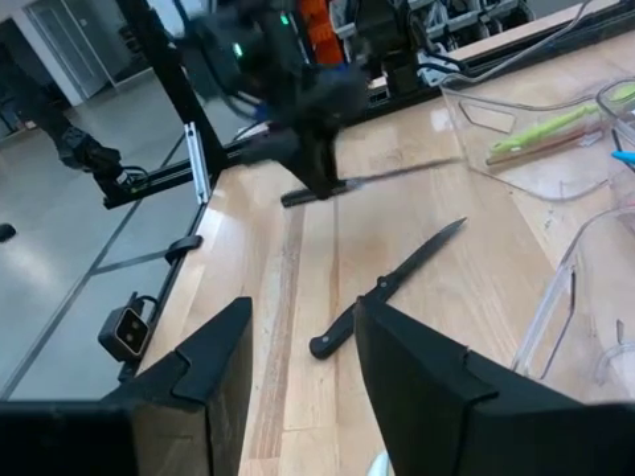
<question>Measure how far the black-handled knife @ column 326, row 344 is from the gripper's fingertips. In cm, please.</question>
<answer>29</answer>
